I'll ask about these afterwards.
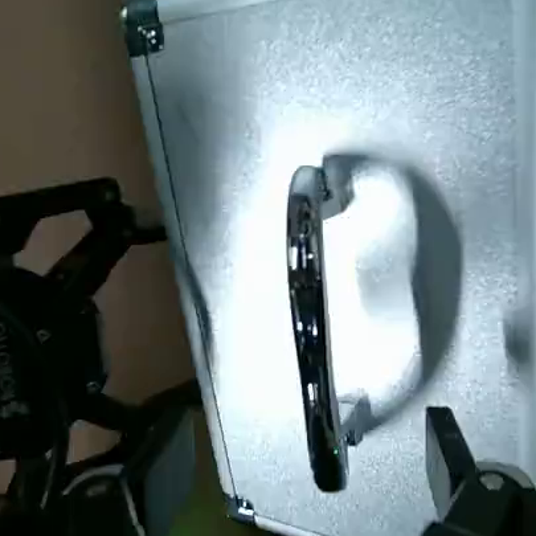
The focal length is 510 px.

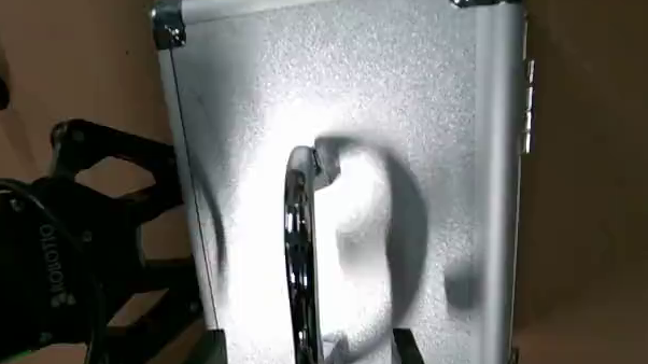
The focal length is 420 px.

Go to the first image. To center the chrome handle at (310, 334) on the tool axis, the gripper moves 0.0 inches to the left and 1.1 inches up.
